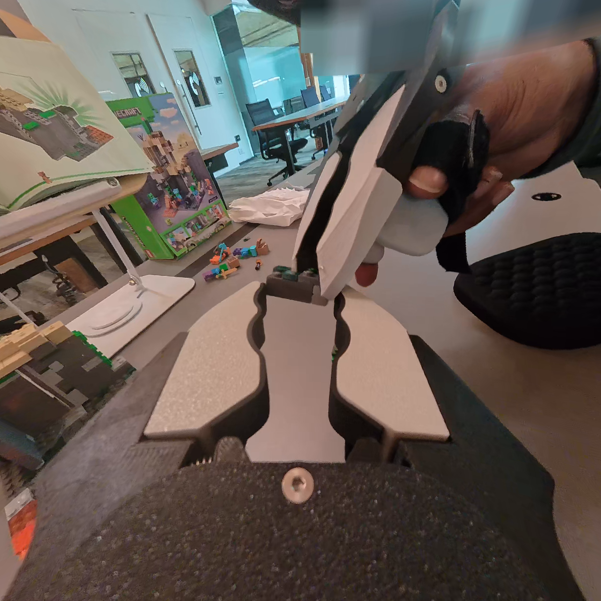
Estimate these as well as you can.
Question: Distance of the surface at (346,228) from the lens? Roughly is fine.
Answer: roughly 11 cm

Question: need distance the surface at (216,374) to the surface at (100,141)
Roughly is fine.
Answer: roughly 44 cm

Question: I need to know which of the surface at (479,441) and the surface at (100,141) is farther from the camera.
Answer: the surface at (100,141)

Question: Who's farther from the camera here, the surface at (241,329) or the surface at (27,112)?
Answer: the surface at (27,112)

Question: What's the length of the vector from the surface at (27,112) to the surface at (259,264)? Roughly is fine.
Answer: roughly 32 cm

